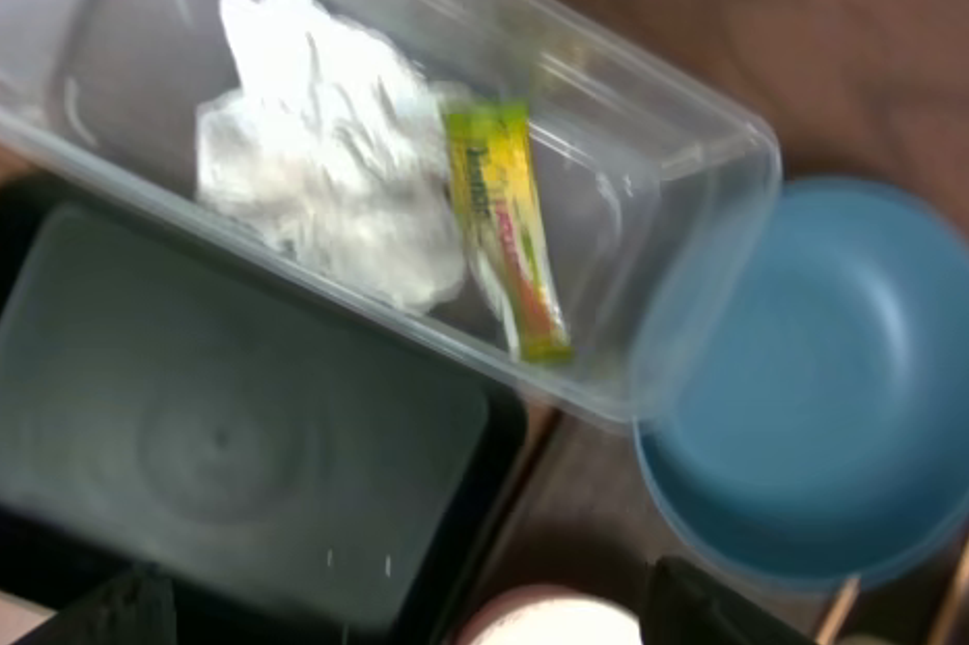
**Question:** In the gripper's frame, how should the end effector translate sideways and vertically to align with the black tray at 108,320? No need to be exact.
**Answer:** Left by 15 centimetres and down by 6 centimetres.

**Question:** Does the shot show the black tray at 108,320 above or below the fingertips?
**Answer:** Above.

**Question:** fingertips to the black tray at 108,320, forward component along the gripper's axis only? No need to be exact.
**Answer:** 24 centimetres.

